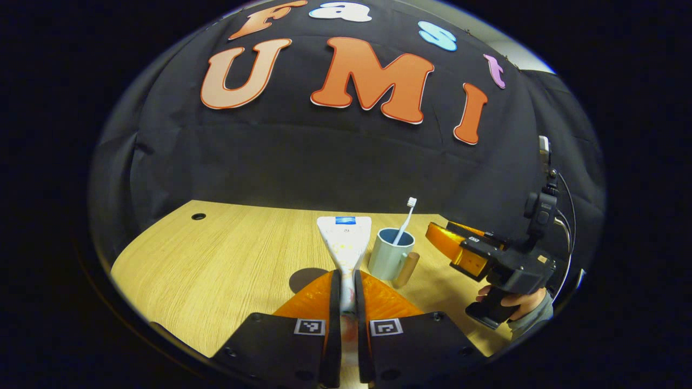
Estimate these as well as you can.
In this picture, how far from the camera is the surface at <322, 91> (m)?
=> 0.393 m.
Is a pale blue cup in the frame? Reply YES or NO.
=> YES.
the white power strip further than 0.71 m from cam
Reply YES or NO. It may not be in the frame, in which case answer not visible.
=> not visible
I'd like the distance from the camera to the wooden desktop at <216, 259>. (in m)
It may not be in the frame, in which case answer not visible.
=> 0.295 m.
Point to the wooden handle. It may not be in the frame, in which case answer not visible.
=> <406, 269>
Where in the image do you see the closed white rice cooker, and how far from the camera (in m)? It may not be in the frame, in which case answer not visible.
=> not visible
